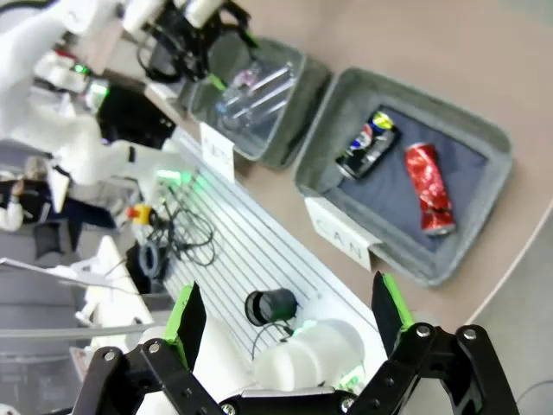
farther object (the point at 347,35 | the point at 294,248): the point at 294,248
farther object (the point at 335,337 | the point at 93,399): the point at 335,337
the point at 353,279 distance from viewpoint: 51.3 cm
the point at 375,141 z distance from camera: 46.6 cm
